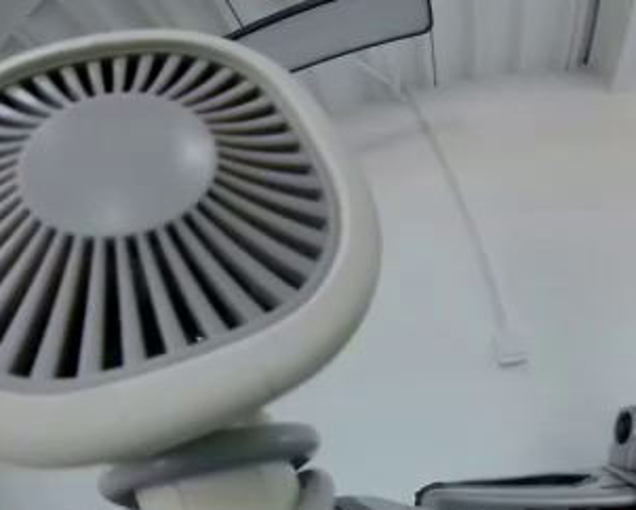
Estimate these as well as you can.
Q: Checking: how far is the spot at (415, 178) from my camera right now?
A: Around 1405 mm.
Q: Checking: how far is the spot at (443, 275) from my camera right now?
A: Around 1134 mm.
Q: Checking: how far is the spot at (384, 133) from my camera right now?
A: Around 1609 mm.
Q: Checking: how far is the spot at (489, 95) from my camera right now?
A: Around 1572 mm.
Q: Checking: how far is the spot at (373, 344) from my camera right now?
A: Around 1060 mm.
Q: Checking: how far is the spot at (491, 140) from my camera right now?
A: Around 1412 mm.
